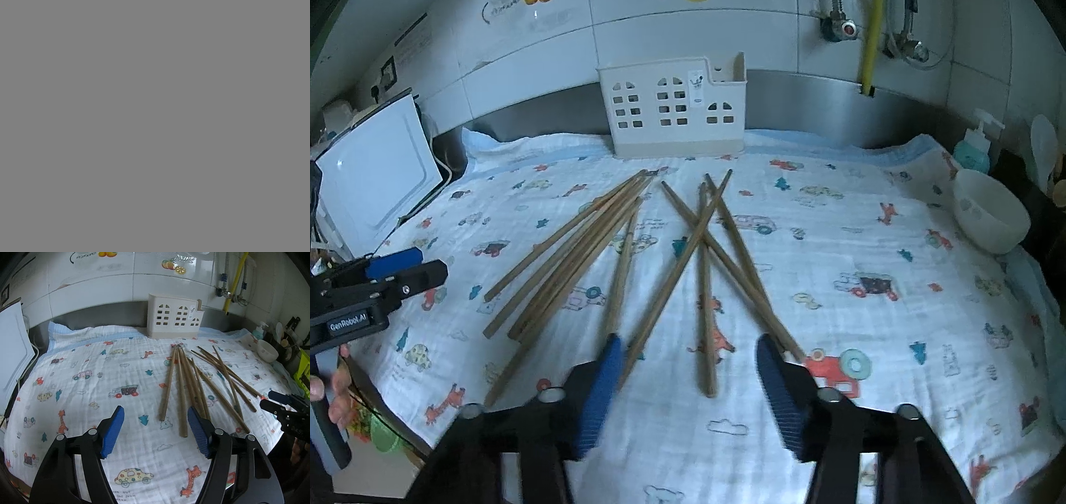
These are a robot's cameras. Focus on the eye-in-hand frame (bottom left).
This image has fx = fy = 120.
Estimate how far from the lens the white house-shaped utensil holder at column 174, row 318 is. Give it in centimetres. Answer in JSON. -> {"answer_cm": 33.6}
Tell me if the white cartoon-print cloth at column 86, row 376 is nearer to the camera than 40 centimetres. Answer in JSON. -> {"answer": true}
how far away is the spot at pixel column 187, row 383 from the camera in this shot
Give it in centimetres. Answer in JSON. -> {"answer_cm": 23.9}
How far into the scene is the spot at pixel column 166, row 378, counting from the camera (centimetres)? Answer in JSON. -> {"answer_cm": 24.5}
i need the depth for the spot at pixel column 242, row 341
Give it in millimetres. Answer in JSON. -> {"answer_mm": 462}
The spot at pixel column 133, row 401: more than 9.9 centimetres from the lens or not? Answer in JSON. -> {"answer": true}
